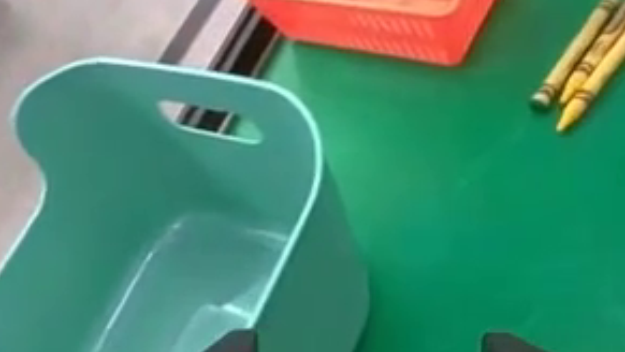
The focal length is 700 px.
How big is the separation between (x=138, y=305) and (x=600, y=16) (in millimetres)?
299

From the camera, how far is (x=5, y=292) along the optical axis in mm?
350

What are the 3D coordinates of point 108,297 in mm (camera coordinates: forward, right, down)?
(395, -117, 70)

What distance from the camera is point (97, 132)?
1.181ft

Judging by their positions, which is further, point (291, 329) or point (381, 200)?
point (381, 200)

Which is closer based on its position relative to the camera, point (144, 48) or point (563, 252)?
point (563, 252)

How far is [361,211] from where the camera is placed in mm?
377

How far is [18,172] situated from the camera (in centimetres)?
193.9

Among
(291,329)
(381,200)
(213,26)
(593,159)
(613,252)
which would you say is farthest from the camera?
(213,26)

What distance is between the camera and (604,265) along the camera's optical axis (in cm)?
31.1

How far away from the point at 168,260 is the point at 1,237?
63.22 inches

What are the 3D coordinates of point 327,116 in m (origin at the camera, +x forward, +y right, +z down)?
(0.423, 0.009, -0.035)

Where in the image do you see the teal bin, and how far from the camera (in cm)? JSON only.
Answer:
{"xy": [153, 299], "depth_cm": 39.3}

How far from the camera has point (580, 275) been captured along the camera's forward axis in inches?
12.29

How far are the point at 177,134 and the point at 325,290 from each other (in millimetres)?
125

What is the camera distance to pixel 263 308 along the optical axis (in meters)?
0.226

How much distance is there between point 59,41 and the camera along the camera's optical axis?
221.2 cm

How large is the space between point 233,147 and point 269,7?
0.424 feet
